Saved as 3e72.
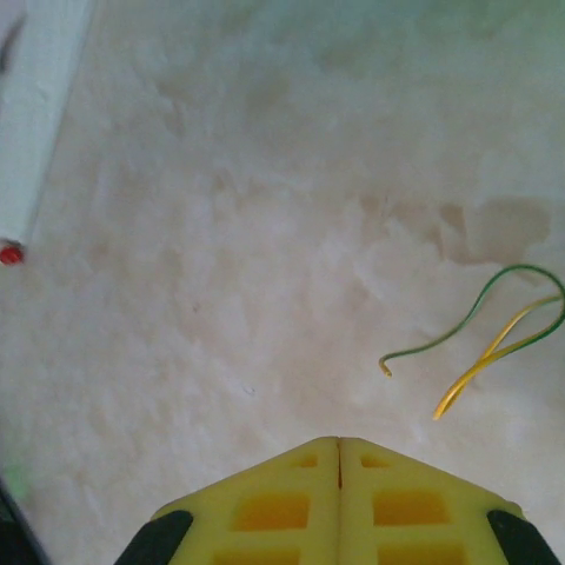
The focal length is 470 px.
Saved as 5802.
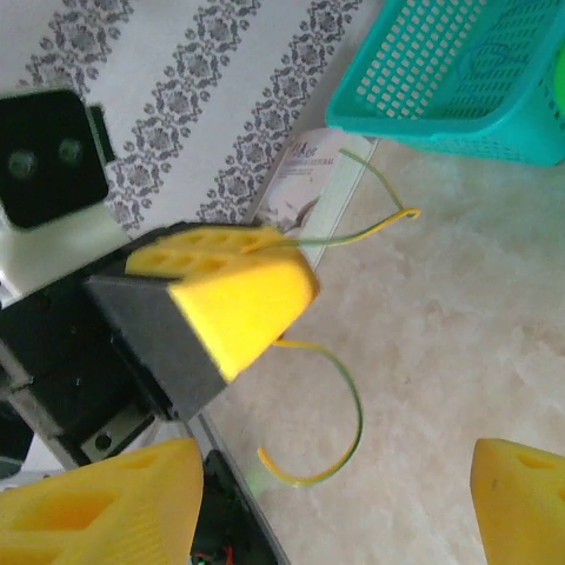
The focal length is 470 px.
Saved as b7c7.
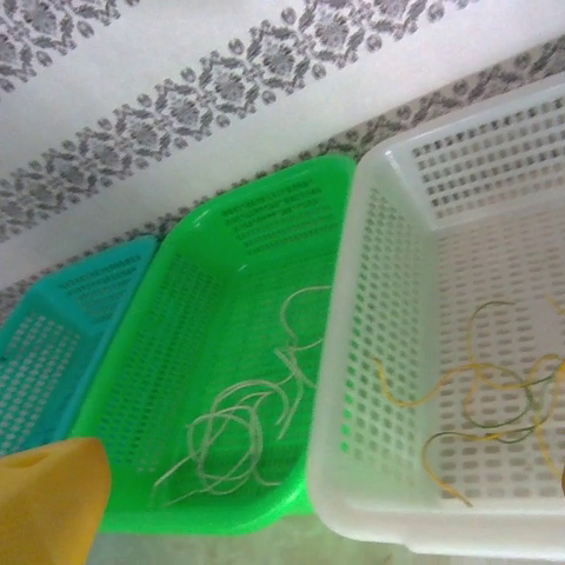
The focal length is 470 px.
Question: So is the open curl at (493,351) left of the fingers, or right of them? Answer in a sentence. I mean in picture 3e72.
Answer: With the gripper as reference, the open curl at (493,351) sits to the right.

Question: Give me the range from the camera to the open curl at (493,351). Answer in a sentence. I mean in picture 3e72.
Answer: Seen from the camera, the open curl at (493,351) lies at a depth of 15.7 centimetres.

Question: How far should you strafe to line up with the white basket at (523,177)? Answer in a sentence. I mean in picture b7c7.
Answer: Compared with the fingertips, the white basket at (523,177) sits off to the side by 17.6 centimetres to the right.

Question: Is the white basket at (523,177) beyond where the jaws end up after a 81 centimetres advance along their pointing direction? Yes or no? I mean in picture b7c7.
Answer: No

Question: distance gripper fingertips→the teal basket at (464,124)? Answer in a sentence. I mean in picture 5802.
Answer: From the fingertips, the distance to the teal basket at (464,124) comes to 27.3 centimetres.

